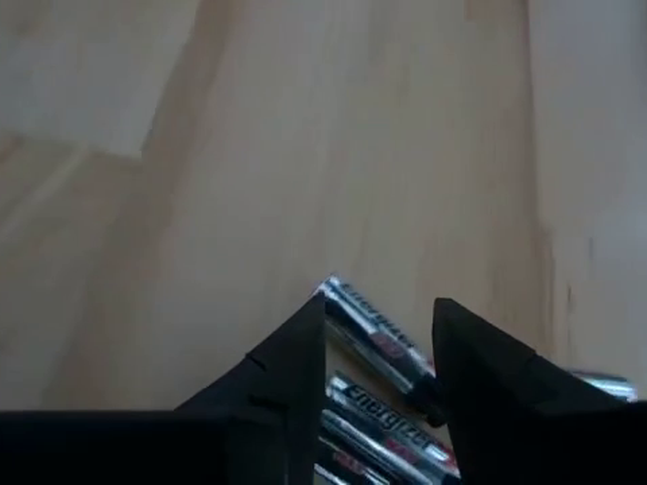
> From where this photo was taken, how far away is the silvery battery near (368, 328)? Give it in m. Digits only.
0.121
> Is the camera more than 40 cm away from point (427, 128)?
no
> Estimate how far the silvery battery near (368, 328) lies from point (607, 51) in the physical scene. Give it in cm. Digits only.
18.7
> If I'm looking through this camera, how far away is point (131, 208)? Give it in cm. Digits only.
12.8
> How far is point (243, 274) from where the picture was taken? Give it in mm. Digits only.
128
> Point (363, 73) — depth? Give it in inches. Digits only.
6.6
